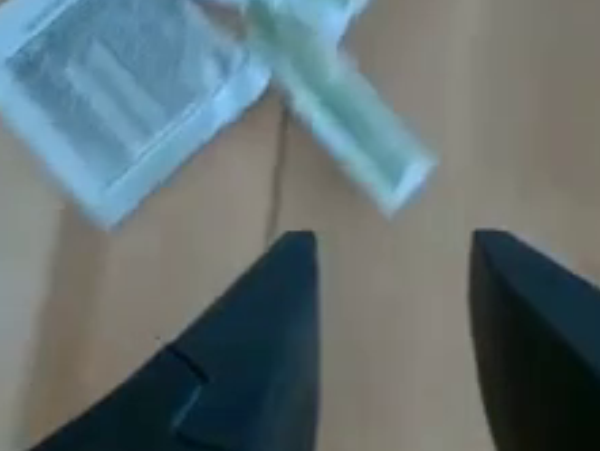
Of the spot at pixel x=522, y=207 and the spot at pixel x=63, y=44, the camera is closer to the spot at pixel x=63, y=44.
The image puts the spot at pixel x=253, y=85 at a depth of 0.197 m.
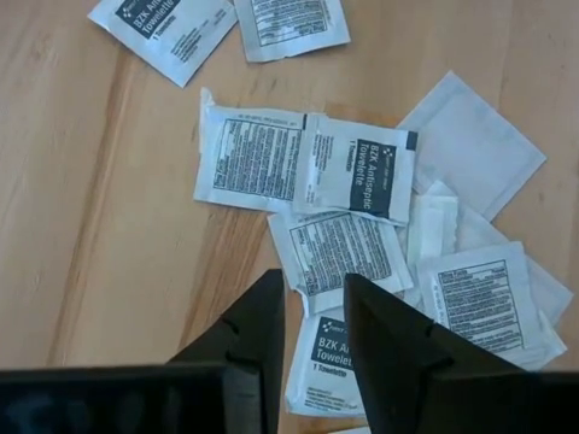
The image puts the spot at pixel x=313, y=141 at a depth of 0.187 m.
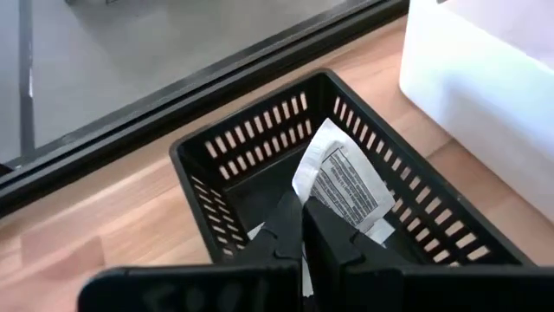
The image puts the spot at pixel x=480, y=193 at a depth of 0.180 m.
